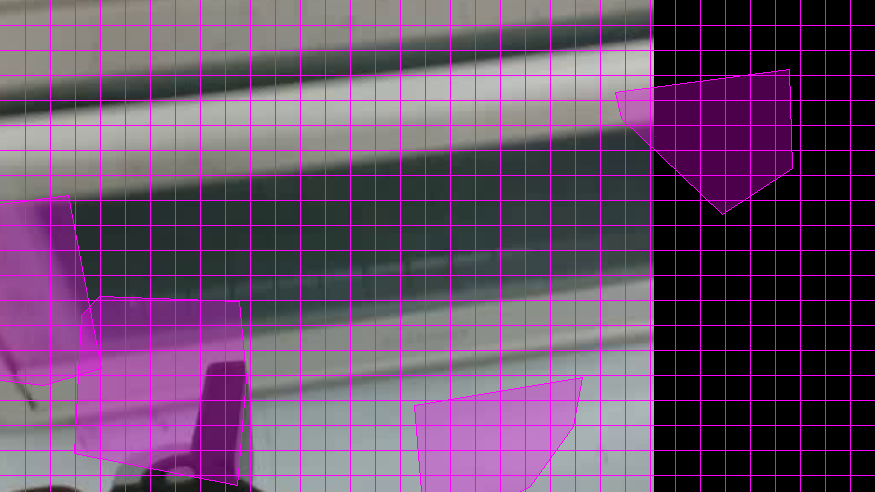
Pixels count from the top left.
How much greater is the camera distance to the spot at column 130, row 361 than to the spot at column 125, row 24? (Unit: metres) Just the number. 0.220
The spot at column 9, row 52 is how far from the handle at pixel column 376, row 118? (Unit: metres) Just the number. 0.107
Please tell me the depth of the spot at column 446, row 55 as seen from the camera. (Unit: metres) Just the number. 0.328
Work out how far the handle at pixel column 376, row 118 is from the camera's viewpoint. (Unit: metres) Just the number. 0.300
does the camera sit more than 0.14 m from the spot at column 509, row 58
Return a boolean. True
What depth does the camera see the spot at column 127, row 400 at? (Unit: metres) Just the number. 0.524
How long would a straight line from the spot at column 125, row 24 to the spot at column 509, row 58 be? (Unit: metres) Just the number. 0.115
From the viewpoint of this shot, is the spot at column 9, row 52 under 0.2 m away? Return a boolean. False
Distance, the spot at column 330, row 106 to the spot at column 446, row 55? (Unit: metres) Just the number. 0.051
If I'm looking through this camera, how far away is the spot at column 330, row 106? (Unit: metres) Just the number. 0.298
